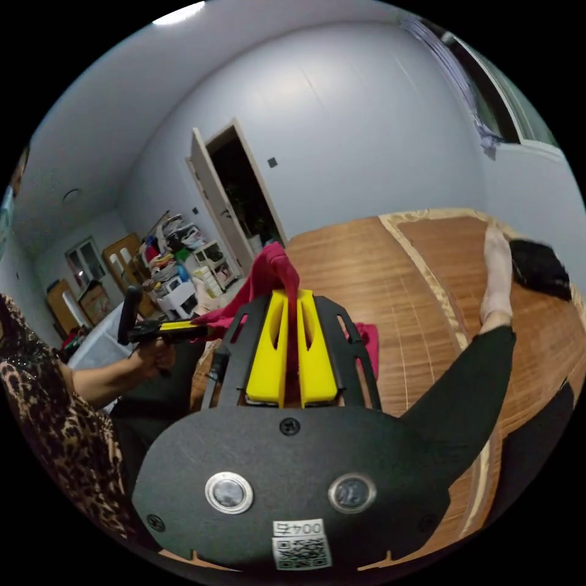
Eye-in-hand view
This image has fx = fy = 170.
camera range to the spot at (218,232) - 2.66 m
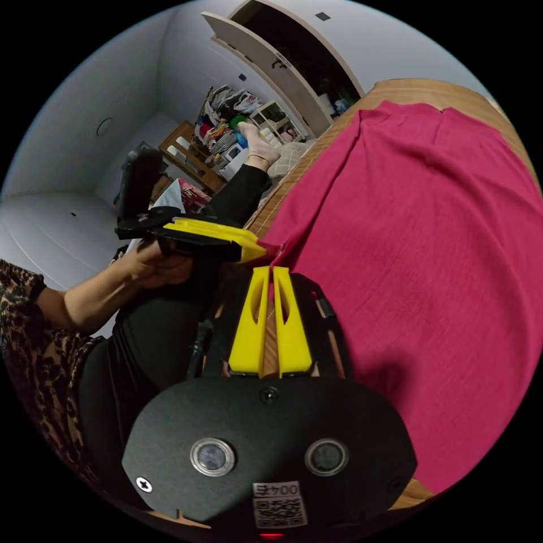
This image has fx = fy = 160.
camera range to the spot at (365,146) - 0.21 m
